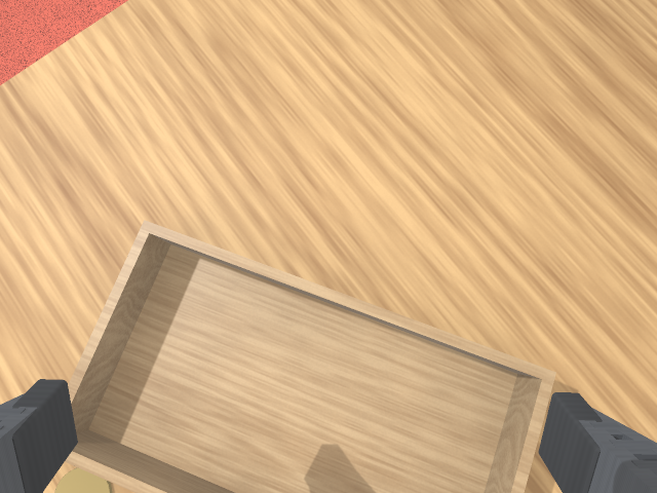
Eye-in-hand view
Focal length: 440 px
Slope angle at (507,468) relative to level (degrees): 90 deg
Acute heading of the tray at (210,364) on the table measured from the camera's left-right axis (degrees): 20 deg
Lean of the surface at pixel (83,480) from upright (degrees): 90 deg
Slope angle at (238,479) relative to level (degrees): 0 deg
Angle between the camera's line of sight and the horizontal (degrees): 79 deg
